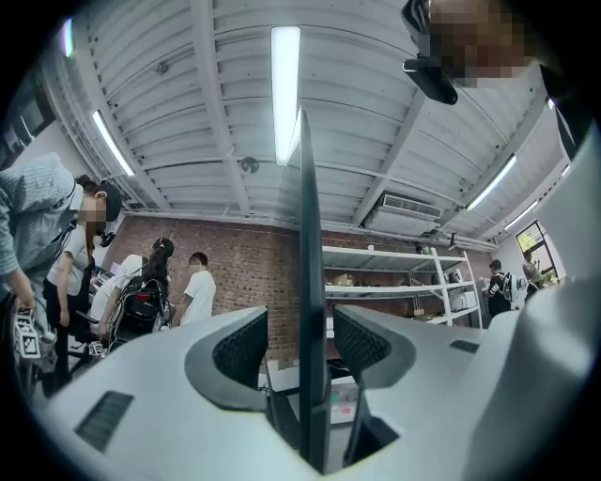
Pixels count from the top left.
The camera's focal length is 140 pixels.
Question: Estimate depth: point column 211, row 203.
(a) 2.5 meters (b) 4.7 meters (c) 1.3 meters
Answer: (a)

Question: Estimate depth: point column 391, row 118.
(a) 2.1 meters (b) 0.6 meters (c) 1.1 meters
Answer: (c)

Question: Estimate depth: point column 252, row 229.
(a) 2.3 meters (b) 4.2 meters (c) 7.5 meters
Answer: (a)

